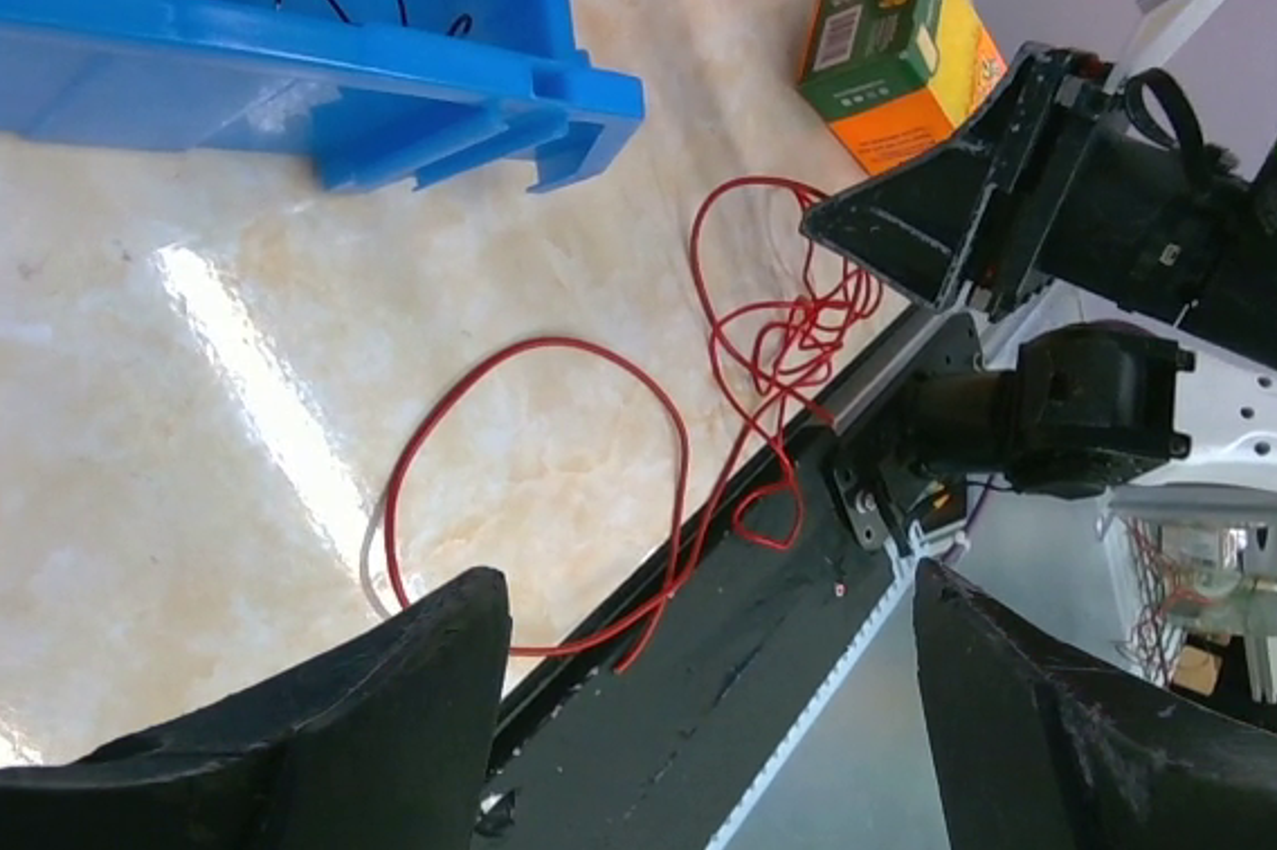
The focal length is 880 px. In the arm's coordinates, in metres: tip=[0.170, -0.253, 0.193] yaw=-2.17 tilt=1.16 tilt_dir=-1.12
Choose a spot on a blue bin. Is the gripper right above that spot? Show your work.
Blue bin: pixel (248, 91)
Spot straight below the gripper: (277, 554)
Gap right in the image ≈ -0.039 m
Gap up in the image ≈ 0.107 m
Image right, in the arm's axes = (cos(yaw), sin(yaw)) = (cos(-2.17), sin(-2.17)) = (-0.564, -0.826)
Image up, in the arm's axes = (-sin(yaw), cos(yaw)) = (0.826, -0.564)
Move = gap right × image right + gap up × image up = -0.039 × (-0.564, -0.826) + 0.107 × (0.826, -0.564) = (0.110, -0.028) m
Goal = tip + move = (0.170, -0.253) + (0.110, -0.028) = (0.280, -0.281) m
Length of the move = √(0.110² + (-0.028)²) = 0.114 m
Lined up (within 0.02 m)? 0.114 ≥ 0.02, so no
